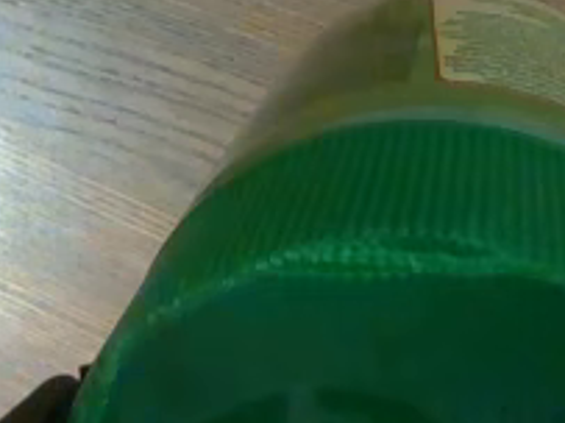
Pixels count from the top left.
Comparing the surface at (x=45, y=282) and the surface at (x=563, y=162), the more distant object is the surface at (x=45, y=282).
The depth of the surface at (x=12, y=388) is 33.8 centimetres.
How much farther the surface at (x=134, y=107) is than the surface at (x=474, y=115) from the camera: 19.1 centimetres.
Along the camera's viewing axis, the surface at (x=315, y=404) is 7.7 centimetres out.
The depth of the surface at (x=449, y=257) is 6.9 centimetres.
